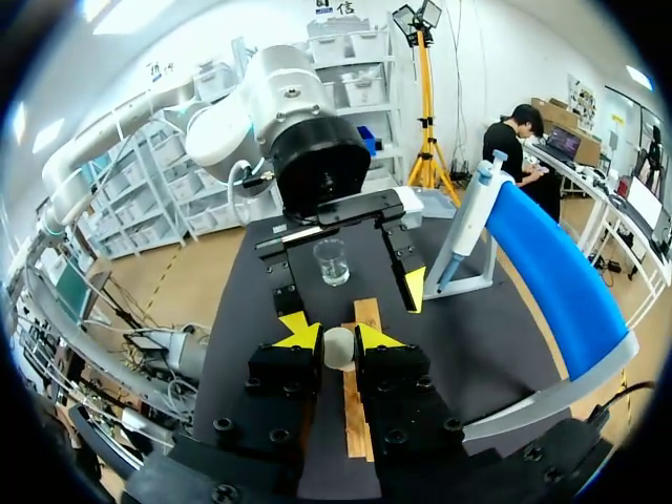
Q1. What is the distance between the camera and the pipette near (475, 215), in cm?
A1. 23.1 cm

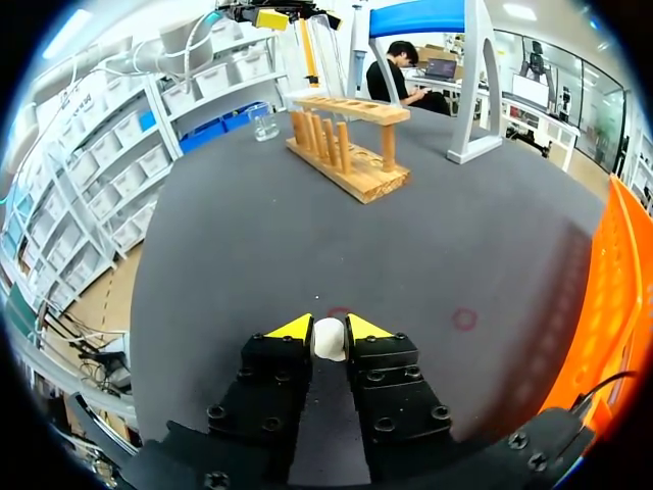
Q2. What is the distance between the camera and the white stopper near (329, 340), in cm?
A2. 9.4 cm

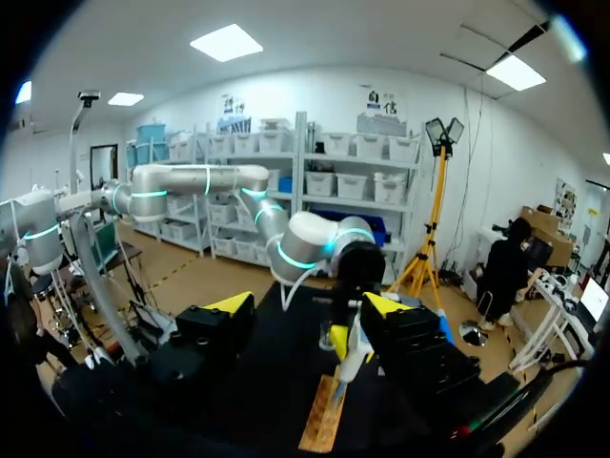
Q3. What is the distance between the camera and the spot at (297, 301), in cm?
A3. 77.5 cm

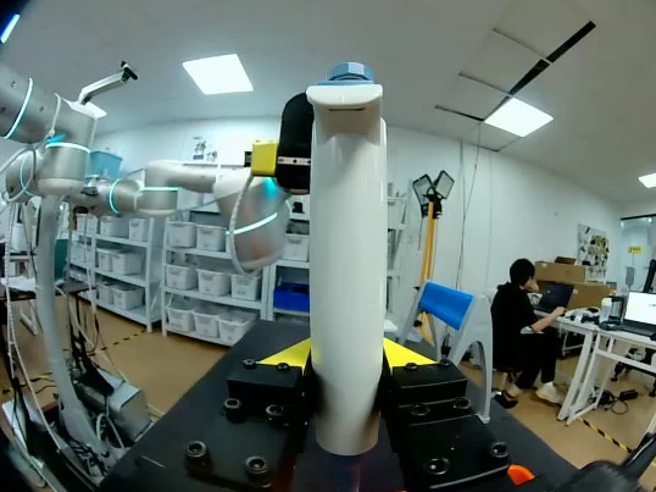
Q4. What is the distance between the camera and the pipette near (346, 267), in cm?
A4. 6.8 cm

